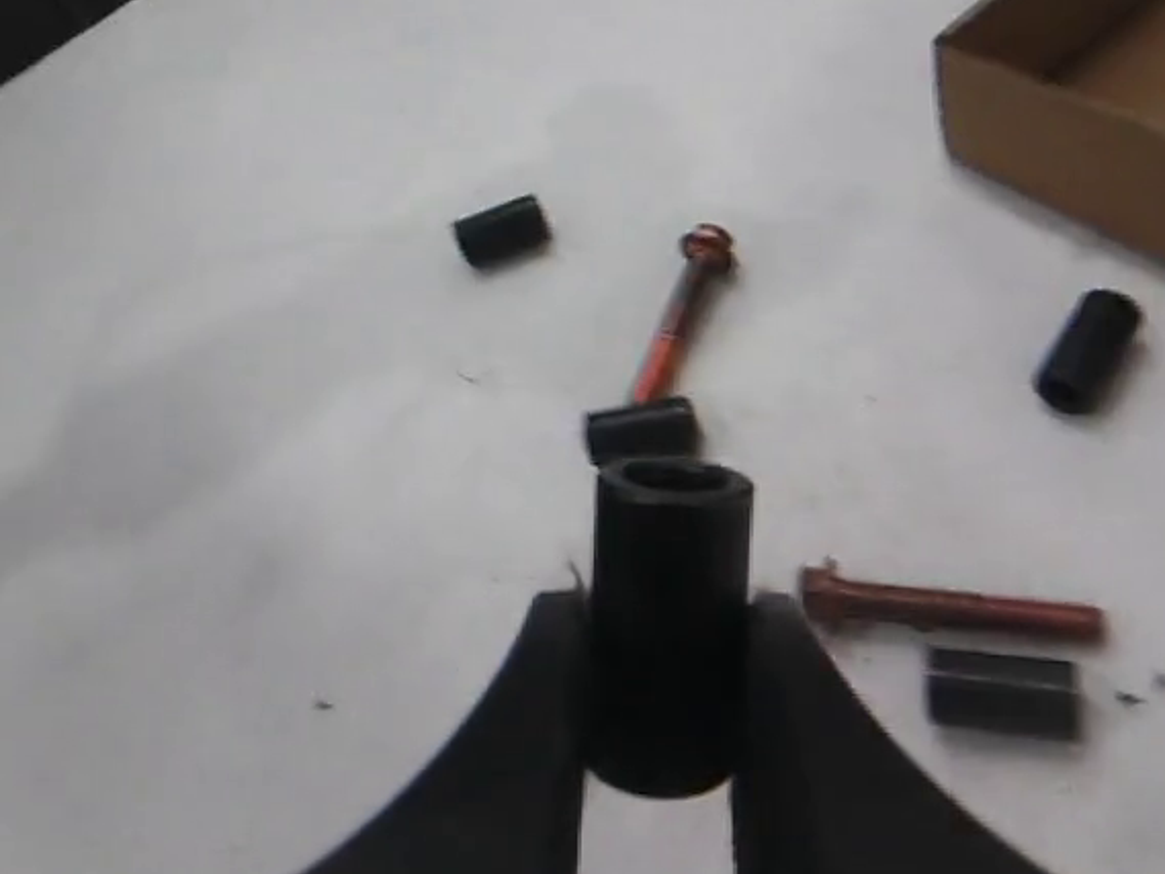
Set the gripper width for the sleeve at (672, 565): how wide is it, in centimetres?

1.6

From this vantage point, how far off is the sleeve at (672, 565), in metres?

0.100

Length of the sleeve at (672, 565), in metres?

0.036

